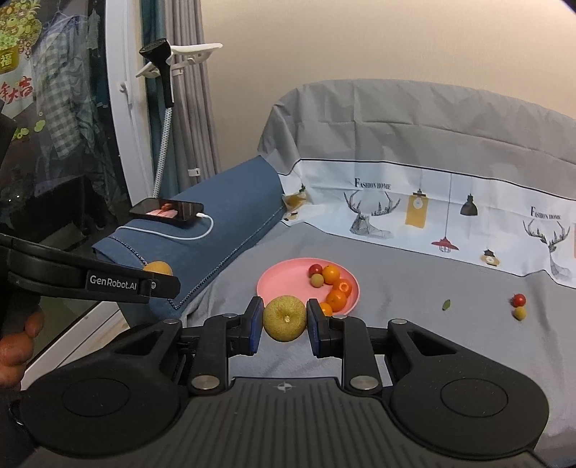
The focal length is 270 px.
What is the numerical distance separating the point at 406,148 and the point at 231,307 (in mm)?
655

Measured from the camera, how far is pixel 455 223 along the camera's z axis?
0.68 metres

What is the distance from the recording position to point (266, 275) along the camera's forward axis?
0.56 meters

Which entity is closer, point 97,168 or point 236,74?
point 236,74

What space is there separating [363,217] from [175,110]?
0.78 meters

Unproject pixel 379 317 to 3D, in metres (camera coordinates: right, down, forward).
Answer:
(0.173, 0.142, 0.465)

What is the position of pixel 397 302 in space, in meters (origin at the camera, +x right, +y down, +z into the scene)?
(0.221, 0.122, 0.495)

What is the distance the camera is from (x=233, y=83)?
104.3cm

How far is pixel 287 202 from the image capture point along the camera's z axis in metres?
0.86

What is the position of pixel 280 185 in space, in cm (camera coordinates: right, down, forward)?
(-1.5, -16.9, 81.1)

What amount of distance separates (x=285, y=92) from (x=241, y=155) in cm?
37.5

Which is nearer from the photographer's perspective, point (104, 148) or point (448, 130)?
point (448, 130)

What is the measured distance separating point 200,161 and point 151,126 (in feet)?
0.93

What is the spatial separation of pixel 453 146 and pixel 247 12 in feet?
3.22

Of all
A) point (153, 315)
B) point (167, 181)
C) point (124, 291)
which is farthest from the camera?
point (167, 181)

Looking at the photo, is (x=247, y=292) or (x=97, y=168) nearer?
(x=247, y=292)

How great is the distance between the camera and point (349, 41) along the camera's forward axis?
0.76 m

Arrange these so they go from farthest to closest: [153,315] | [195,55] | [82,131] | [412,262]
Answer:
[82,131] > [195,55] > [412,262] > [153,315]

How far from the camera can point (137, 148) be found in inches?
42.35

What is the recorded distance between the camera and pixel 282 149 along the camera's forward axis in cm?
85.6

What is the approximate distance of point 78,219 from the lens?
1400 mm

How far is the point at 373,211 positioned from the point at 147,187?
1.03 m

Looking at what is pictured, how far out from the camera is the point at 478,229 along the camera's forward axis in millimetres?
644
